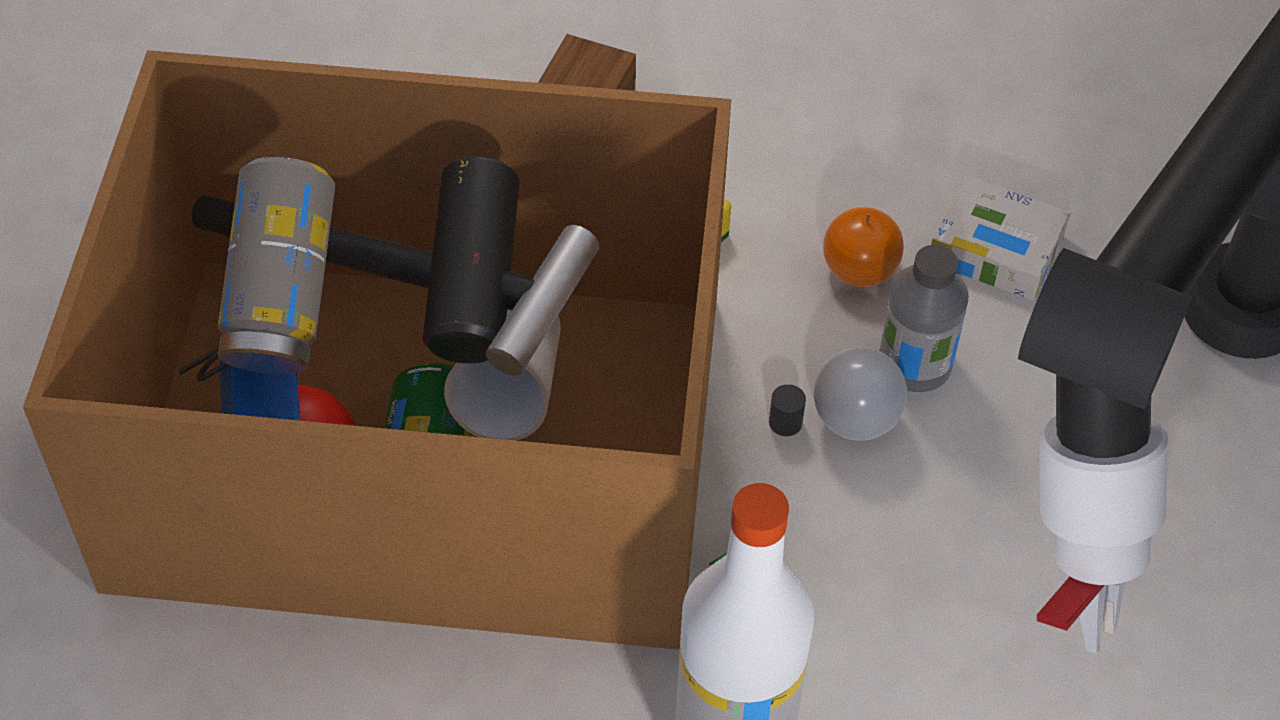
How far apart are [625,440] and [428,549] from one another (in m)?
0.219

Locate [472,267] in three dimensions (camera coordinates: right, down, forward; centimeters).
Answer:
(-10.9, -6.0, 130.7)

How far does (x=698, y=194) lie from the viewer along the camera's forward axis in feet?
4.660

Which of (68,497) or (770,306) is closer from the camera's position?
(68,497)

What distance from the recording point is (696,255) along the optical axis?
1.475 m

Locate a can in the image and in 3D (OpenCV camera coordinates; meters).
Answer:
(470, 258), at (-0.110, -0.066, 1.309)

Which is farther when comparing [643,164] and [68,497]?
[643,164]

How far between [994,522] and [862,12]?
1.689 feet

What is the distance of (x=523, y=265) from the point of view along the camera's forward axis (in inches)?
59.23

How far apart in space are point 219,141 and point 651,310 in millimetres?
342

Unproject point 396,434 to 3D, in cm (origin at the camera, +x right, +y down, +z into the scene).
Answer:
(-14.4, 4.4, 118.6)

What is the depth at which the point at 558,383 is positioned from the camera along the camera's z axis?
1.478m

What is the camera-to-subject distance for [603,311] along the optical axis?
4.981 ft

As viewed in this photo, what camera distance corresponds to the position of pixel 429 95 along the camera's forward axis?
1.367m

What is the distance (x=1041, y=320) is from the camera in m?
1.115

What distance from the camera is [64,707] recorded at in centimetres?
132.0

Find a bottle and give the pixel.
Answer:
(746, 622)

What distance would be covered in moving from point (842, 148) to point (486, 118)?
0.364 meters

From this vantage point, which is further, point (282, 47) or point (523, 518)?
point (282, 47)
